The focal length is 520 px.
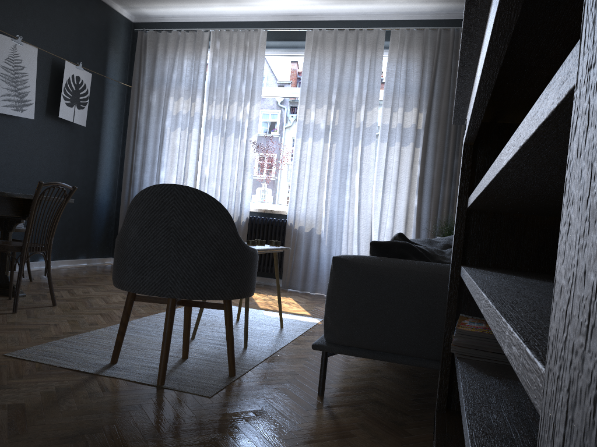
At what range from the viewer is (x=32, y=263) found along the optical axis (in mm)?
5056

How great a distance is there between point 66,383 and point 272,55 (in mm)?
4839

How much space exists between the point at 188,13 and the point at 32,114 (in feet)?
7.17

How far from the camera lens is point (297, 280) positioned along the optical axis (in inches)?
216

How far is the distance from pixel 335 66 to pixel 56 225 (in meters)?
3.29

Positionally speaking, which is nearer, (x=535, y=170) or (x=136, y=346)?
(x=535, y=170)

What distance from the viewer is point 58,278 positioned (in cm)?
469

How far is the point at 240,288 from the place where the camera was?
7.27ft

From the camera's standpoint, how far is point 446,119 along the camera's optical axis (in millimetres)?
5060

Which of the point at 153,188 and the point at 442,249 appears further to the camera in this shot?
the point at 442,249

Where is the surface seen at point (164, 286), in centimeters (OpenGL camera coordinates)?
(-54, -22, -207)

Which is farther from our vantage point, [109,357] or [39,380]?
[109,357]

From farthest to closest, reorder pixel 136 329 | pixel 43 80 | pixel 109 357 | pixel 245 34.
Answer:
pixel 245 34, pixel 43 80, pixel 136 329, pixel 109 357

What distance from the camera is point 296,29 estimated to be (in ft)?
18.1

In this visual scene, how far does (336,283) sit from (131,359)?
104 cm

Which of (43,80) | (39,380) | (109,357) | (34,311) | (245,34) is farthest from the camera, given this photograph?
(245,34)

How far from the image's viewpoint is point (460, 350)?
57.6 inches

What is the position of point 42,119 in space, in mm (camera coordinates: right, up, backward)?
(-2493, 1093, -5030)

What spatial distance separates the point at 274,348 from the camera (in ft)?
9.40

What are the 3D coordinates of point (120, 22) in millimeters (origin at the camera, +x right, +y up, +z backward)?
(-2079, 2440, -6033)

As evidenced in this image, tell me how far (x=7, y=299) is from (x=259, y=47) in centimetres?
359

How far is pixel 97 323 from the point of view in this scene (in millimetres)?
3051

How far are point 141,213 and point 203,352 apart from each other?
0.90 meters
